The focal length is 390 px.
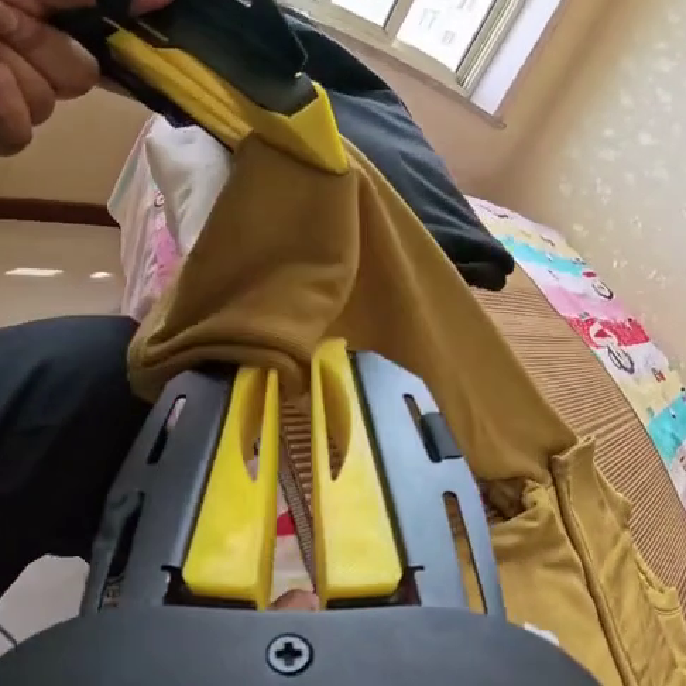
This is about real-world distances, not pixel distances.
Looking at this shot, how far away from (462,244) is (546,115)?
1.736 metres

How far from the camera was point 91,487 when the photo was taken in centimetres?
22.7

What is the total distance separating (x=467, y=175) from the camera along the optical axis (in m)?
1.665

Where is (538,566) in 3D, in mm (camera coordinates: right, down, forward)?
(186, 201, 309)

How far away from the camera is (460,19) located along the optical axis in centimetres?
130.4

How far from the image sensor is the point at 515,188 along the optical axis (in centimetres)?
169.7

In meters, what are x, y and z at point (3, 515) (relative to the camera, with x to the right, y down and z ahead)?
(-0.208, 0.109, 0.171)

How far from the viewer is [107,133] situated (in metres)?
1.151

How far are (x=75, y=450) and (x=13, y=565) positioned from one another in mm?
95

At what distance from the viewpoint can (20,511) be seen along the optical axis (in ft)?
0.597

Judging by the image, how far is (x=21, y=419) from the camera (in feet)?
0.645

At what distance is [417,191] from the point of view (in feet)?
1.106

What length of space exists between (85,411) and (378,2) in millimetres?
1647

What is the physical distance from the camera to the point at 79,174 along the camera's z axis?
122.1cm

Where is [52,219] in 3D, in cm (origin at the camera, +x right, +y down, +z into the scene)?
(-118.2, -52.4, 129.9)

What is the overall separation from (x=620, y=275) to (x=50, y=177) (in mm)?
2247
